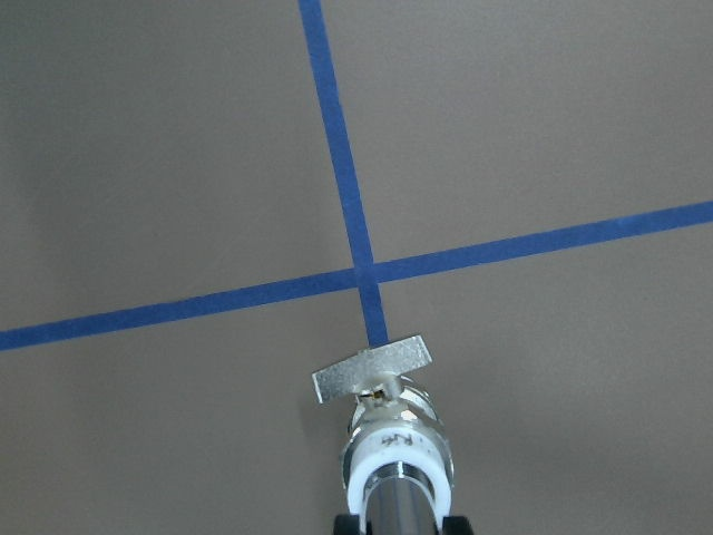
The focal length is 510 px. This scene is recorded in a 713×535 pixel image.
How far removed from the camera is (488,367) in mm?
260

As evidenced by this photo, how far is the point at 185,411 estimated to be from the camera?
26.9cm

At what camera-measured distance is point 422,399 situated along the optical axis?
0.739 ft

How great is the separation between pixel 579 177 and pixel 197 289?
0.647ft

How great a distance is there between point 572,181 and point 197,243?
0.187 m

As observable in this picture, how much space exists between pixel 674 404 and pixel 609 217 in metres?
0.100

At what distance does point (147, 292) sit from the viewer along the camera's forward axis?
26.3 centimetres

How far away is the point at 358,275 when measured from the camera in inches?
10.15

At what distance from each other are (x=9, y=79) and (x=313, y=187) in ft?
0.528

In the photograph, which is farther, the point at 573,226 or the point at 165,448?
the point at 165,448

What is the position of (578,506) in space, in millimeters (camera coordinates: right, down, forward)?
(115, 125, 266)

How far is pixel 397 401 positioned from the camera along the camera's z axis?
20.6cm

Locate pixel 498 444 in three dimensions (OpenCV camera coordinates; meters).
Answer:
(0.073, 0.092, 0.264)

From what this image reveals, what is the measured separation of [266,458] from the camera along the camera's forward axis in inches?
10.62

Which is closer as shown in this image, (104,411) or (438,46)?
(438,46)

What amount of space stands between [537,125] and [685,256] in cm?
9.7

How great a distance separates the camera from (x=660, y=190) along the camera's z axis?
248mm

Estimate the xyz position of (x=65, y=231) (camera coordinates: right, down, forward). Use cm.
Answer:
(-14.9, -1.8, 26.1)

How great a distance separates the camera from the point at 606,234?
0.251 m

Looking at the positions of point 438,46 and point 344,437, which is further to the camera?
point 344,437

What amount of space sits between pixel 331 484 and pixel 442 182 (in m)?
0.166
